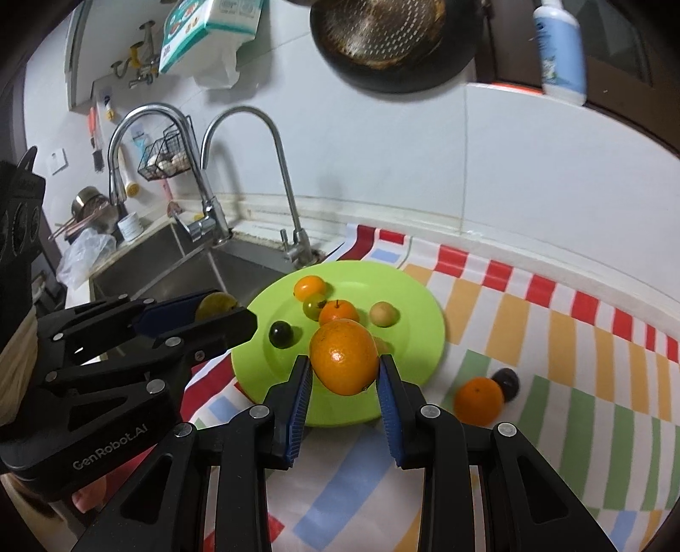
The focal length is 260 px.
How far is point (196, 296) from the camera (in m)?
0.135
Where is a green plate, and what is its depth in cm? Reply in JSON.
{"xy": [414, 340], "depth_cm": 24.5}
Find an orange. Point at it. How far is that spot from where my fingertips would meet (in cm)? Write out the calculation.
Where the fingertips would meet: pixel (346, 364), depth: about 12.9 cm
Orange: pixel (343, 353), depth: about 10.9 cm
Forward = object depth - fingertip depth = 10.9 - 12.9 = -2.0 cm
Right of the fingertips: about -0.1 cm
Down from the fingertips: about -1.1 cm
Straight-line distance = sqrt(forward^2 + right^2 + down^2) = sqrt((-2.0)^2 + (-0.1)^2 + (-1.1)^2) = 2.3 cm
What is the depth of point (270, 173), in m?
0.481
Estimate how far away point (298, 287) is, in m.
0.302
